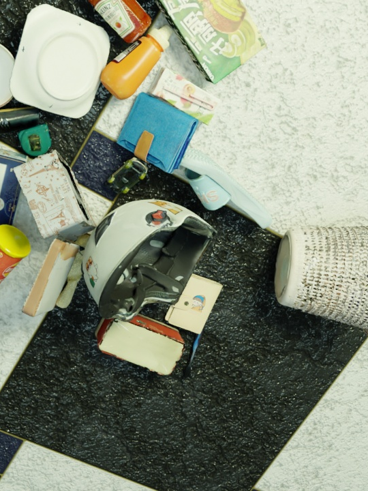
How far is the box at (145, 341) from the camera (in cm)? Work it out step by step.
Endpoints: (97, 326), (180, 358)
Physical size ≈ 17.9 cm
Size in pixels = sqrt((180 - 97)^2 + (358 - 326)^2) = 89 px
Focal length ≈ 630 px
Depth = focal length * physical size / size in pixels = 630 * 17.9 / 89 = 126.7 cm
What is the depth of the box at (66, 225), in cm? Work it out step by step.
Endpoints: (40, 155), (50, 310)
Physical size ≈ 26.6 cm
Size in pixels = sqrt((50 - 40)^2 + (310 - 155)^2) = 155 px
Depth = focal length * physical size / size in pixels = 630 * 26.6 / 155 = 108.1 cm
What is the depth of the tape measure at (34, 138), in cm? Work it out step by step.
Endpoints: (20, 146), (50, 136)
Physical size ≈ 5.6 cm
Size in pixels = sqrt((50 - 20)^2 + (146 - 136)^2) = 32 px
Depth = focal length * physical size / size in pixels = 630 * 5.6 / 32 = 110.2 cm
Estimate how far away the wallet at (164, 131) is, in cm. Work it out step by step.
Endpoints: (127, 117), (187, 147)
Physical size ≈ 11.9 cm
Size in pixels = sqrt((187 - 127)^2 + (147 - 117)^2) = 67 px
Depth = focal length * physical size / size in pixels = 630 * 11.9 / 67 = 111.9 cm
